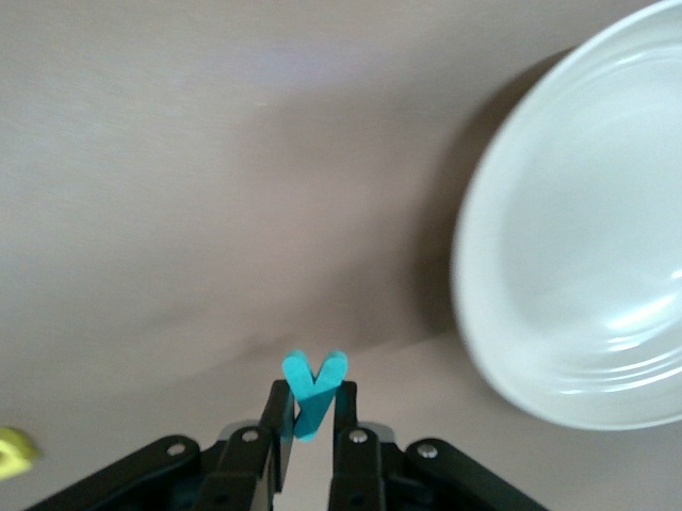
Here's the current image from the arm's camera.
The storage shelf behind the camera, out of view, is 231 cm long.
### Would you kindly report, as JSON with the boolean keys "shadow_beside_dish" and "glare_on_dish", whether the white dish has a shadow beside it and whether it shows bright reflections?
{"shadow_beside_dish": true, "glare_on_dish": true}

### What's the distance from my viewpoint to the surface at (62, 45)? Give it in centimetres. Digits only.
15.7

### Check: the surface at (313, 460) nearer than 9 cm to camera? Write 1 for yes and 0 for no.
0

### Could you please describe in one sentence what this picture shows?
A black gripper holds a teal Y-shaped piece above a pale surface, with a glossy white dish on the right and part of a yellow object at the lower left.

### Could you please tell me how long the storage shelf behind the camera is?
231 cm long

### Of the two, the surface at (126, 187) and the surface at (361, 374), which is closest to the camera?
surface at (126, 187)

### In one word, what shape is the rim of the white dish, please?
Round

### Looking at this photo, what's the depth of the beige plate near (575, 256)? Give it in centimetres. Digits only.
20.0

